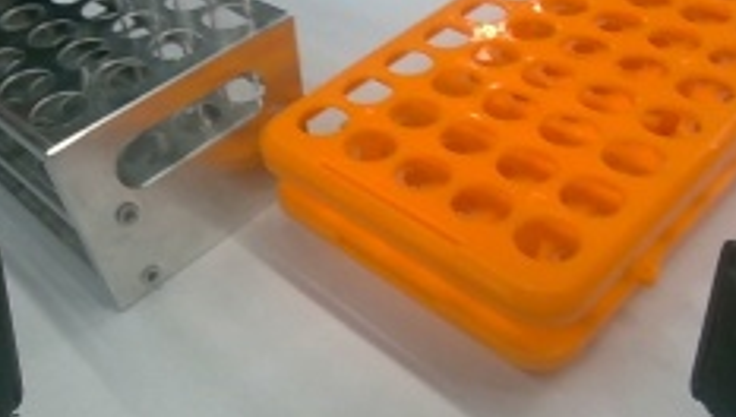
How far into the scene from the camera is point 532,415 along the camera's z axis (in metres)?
0.208

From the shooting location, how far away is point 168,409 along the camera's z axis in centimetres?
21.4

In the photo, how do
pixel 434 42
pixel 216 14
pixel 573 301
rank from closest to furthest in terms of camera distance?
pixel 573 301 < pixel 216 14 < pixel 434 42

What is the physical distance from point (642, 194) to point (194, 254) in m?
0.157

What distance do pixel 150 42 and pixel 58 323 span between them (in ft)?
0.352

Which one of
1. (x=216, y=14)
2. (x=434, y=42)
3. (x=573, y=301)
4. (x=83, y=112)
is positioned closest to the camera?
(x=573, y=301)

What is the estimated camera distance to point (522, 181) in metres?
0.224

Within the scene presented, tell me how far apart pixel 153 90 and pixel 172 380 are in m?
0.096

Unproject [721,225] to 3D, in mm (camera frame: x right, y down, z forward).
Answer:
(128, 7, 262)

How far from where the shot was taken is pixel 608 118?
9.11 inches

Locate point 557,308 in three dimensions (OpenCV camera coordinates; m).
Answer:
(0.049, 0.026, 0.183)

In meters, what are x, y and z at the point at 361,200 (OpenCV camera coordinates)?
(-0.002, -0.002, 0.213)

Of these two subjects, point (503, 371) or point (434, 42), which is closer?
point (503, 371)

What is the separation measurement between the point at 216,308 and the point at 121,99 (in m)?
0.080

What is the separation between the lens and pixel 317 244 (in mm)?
265

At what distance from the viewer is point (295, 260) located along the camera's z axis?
0.855 ft

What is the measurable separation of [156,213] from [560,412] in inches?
5.85

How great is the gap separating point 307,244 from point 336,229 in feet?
0.098

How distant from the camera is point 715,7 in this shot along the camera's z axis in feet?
0.911

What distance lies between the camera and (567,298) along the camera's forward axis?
0.599ft

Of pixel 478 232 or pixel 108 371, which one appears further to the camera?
pixel 108 371

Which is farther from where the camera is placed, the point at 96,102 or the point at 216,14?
the point at 216,14

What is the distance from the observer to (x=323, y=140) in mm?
232
